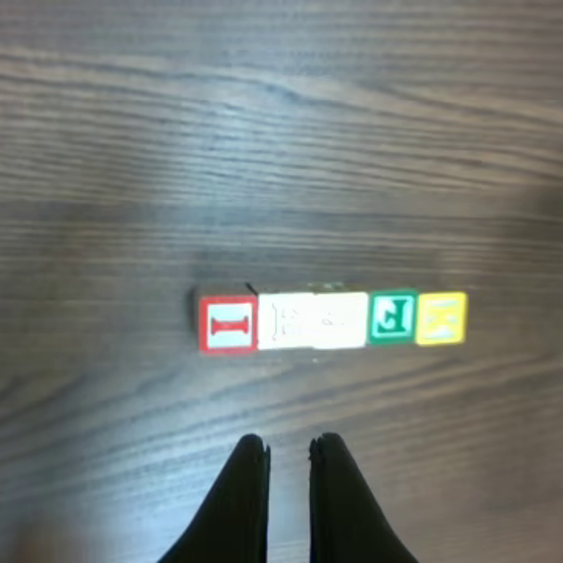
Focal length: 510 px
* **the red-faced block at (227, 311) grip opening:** 2.9 centimeters.
